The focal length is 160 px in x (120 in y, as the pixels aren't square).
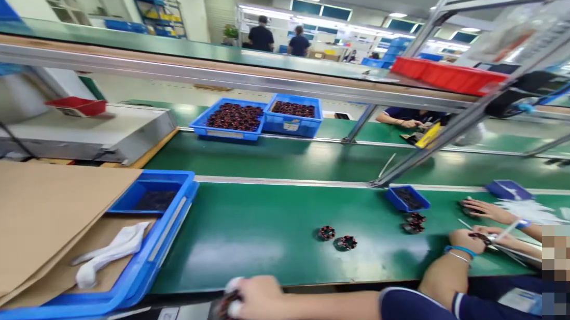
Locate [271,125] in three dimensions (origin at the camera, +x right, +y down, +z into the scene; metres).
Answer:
(-0.083, -0.278, 1.000)

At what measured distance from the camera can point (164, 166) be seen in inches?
27.43

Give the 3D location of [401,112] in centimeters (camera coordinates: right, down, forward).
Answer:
(101.8, -55.1, 142.2)

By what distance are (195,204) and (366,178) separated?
2.673ft

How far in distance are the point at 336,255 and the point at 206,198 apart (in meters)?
0.50

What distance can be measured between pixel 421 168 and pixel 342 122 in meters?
0.83

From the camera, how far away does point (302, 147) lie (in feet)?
3.28

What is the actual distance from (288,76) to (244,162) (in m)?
0.57

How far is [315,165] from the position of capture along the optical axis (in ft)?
2.87

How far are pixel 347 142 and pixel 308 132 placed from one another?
272 mm

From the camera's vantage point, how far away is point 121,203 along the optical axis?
430 mm

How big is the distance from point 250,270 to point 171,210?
0.945ft

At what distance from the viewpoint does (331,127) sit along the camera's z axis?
159.2 centimetres

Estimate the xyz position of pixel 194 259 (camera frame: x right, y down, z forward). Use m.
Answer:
(-0.244, 0.357, 0.441)

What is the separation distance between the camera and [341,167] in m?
0.89

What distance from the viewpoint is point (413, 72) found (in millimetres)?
553

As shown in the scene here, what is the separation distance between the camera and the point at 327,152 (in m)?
0.94

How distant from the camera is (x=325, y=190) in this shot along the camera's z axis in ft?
2.24
